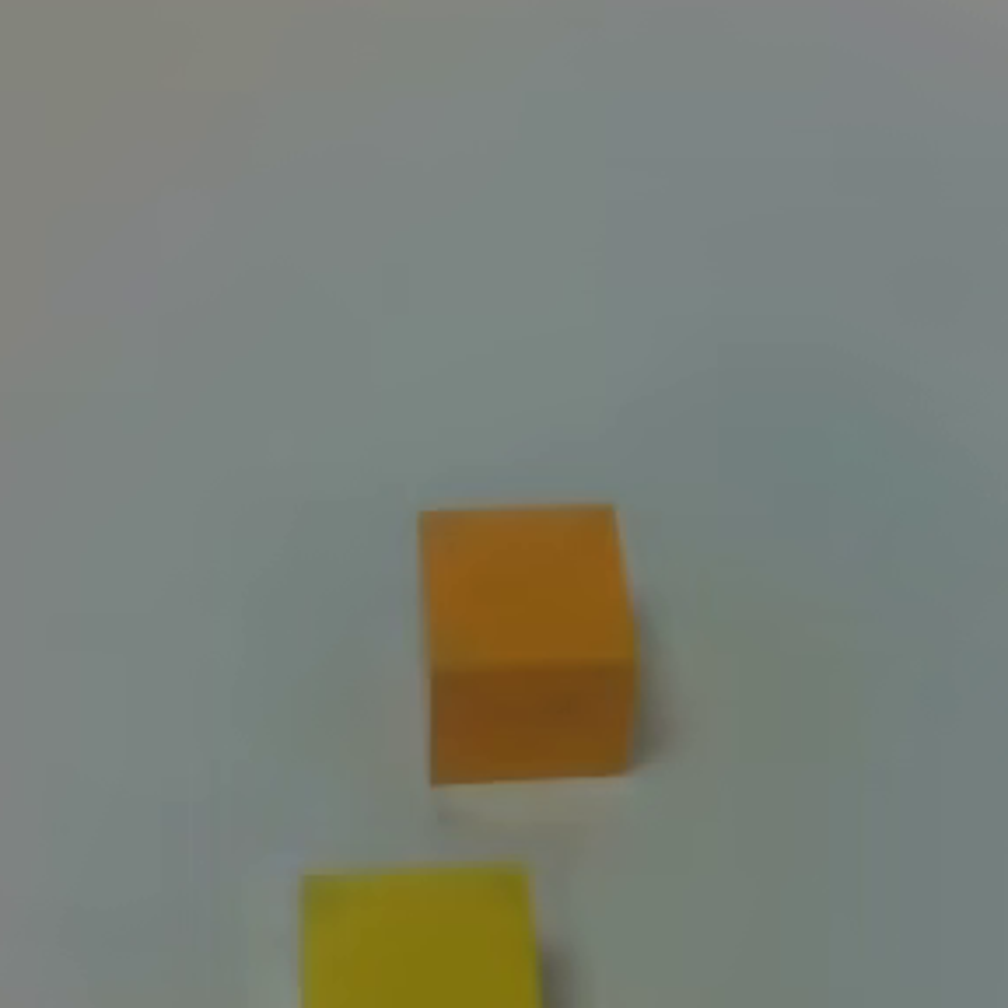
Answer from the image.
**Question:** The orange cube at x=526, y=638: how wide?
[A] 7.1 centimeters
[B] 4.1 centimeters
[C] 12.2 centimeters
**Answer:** B

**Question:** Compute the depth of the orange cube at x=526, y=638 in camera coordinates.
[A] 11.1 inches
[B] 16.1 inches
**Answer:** B

